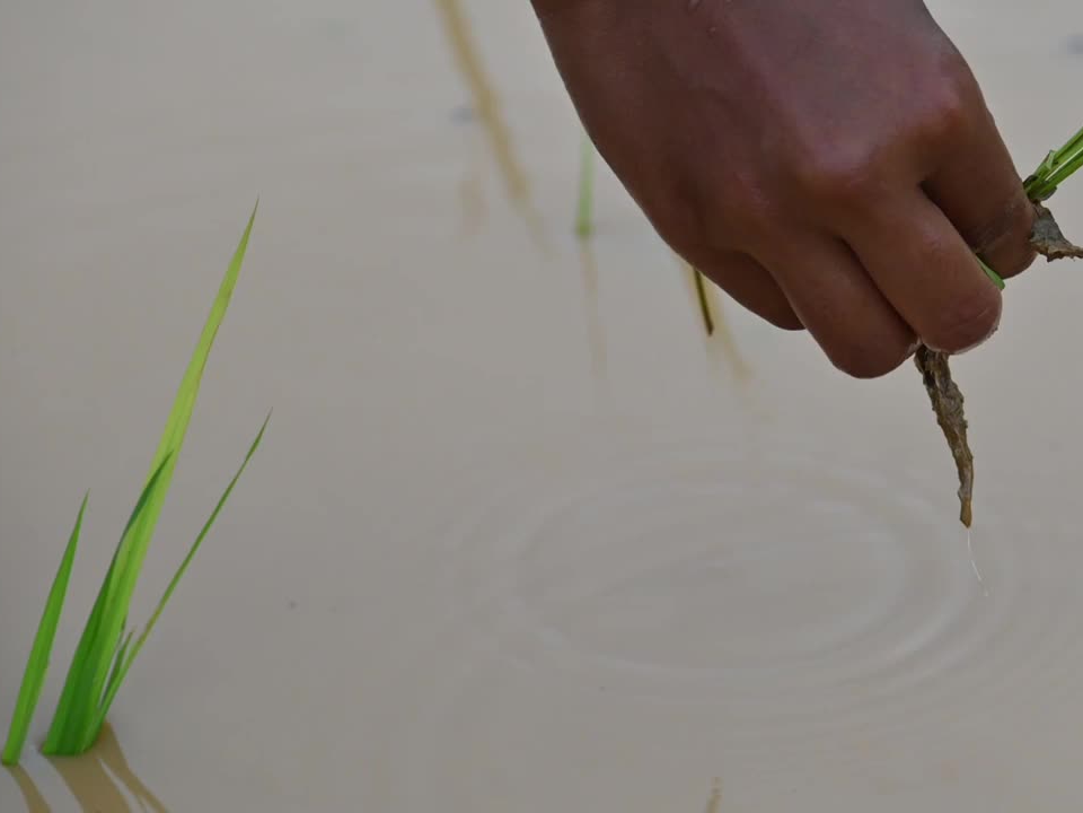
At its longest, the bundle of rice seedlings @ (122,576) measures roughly 5.8 inches.
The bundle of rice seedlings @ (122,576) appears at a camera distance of 25.0 inches.
